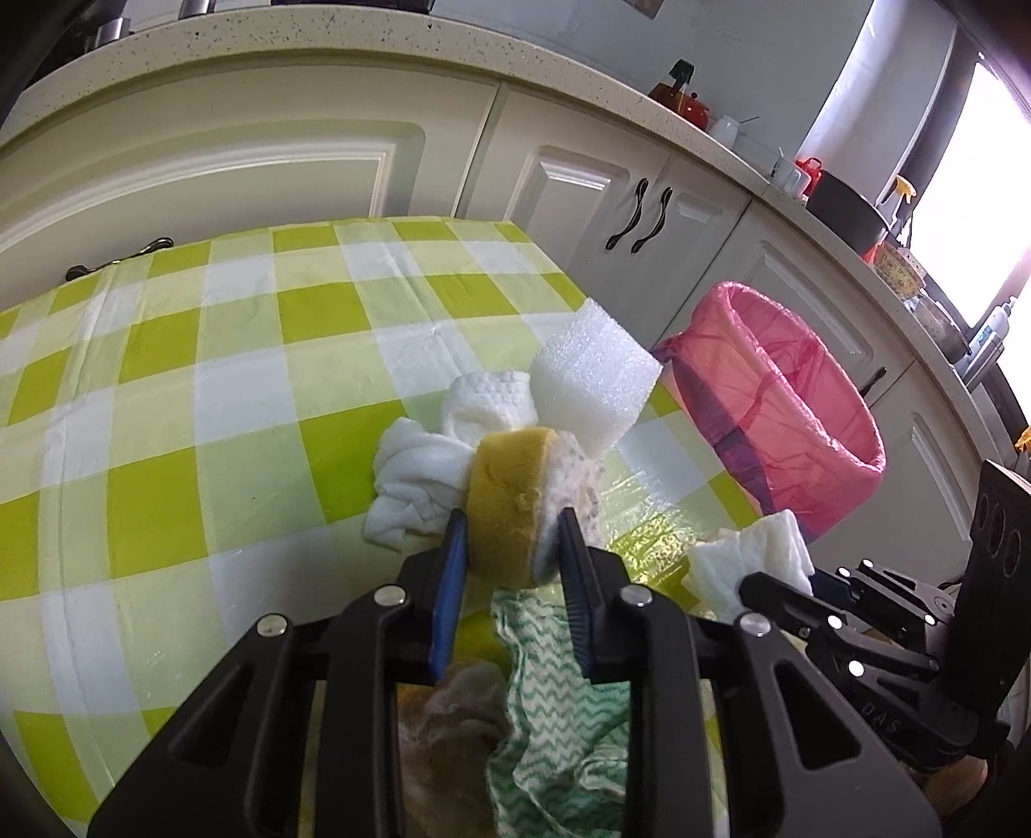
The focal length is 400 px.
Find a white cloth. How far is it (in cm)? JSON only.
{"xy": [771, 545], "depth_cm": 14.9}
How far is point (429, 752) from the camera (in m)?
0.089
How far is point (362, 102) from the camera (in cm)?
23.8
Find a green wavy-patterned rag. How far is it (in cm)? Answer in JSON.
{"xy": [560, 751], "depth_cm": 9.2}
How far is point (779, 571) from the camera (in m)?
0.141
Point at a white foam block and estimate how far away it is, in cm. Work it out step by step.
Pixel: (592, 376)
Opposite edges: (546, 343), (633, 423)
Size in the image = √((633 − 546)² + (423 − 343)²) = 118 px
True size ≈ 5.0 cm
Depth = focal length × true size / size in the image = 400 × 5.0 / 118 = 16.9 cm
